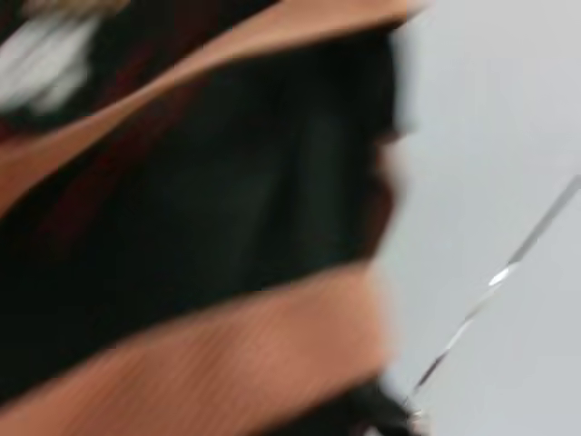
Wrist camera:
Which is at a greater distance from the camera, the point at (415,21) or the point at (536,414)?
point at (415,21)

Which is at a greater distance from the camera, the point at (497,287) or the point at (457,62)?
point at (457,62)

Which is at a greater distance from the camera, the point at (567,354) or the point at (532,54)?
point at (532,54)

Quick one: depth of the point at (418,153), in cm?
64.1

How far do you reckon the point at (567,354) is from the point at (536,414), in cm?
6.5

